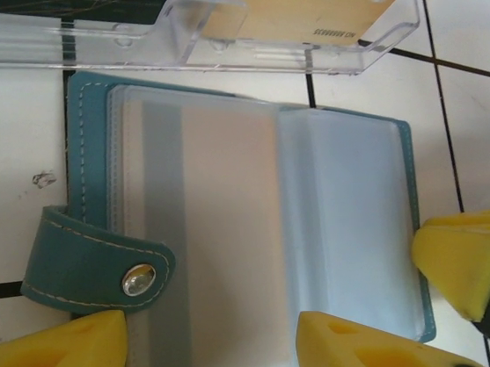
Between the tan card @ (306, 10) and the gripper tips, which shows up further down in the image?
the gripper tips
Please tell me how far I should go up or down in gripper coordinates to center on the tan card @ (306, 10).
0.079 meters up
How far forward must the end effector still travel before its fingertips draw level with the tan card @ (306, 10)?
0.083 meters
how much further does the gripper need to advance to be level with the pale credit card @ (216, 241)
0.028 meters
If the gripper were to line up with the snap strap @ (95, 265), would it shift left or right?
left
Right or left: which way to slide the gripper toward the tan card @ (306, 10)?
right
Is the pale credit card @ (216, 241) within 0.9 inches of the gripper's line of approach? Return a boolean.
true
